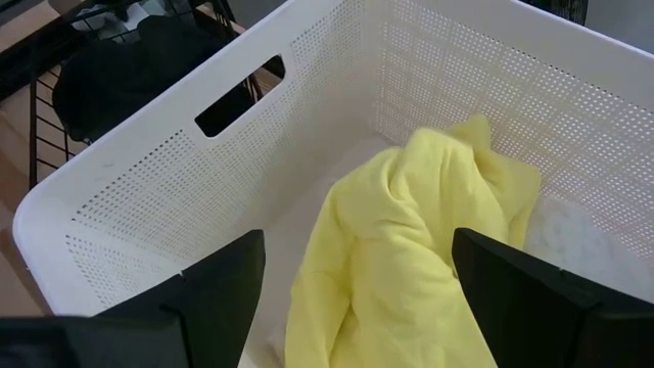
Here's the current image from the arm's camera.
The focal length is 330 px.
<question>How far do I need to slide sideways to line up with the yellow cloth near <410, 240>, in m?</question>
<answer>right 0.039 m</answer>
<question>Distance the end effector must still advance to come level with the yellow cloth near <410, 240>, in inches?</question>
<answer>roughly 3.5 in</answer>
